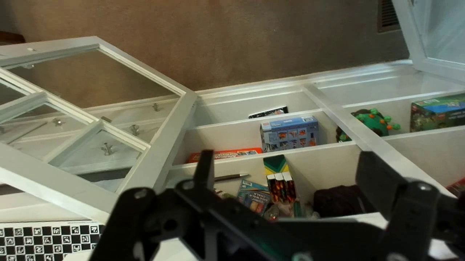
the small open cardboard box seen at (276, 167) len: 0.122 m
the flat board seen at (47, 239) distance from lens: 0.568 m
the small open cardboard box seen at (276, 167) width, estimated: 0.061 m
the small open cardboard box seen at (276, 167) z-depth: 0.653 m
